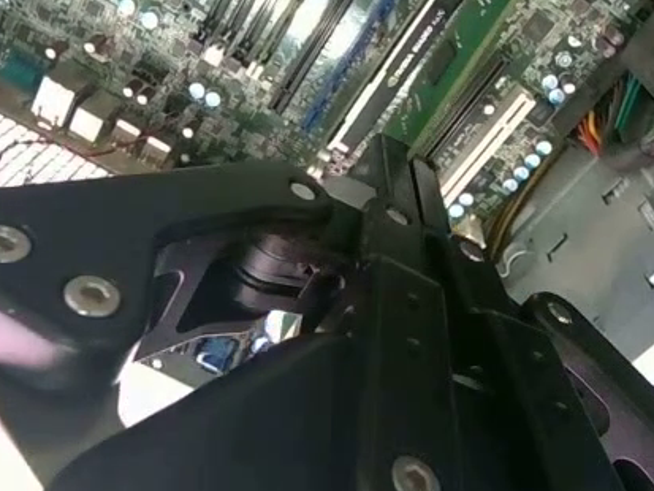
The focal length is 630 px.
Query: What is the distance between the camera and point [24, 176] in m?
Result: 0.292
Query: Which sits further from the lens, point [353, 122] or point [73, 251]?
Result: point [353, 122]
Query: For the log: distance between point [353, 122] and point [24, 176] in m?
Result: 0.155
